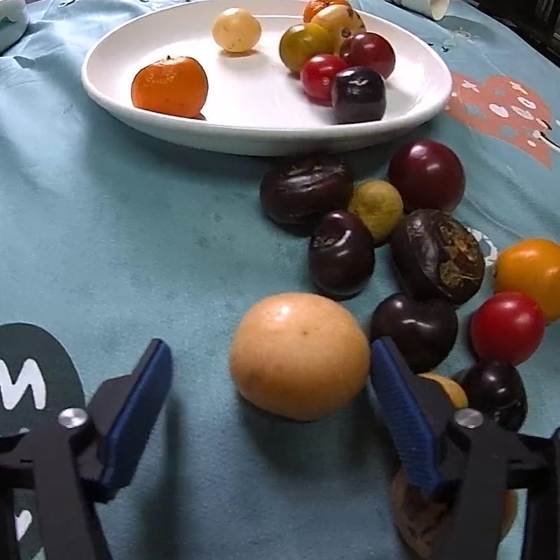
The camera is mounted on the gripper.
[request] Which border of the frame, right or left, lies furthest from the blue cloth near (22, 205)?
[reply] right
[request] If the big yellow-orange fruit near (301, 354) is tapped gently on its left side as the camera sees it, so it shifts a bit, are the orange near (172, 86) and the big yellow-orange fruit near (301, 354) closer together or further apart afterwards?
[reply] further apart
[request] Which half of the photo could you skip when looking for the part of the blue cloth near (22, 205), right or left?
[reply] right
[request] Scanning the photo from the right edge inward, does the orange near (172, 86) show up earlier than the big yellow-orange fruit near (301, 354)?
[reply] no
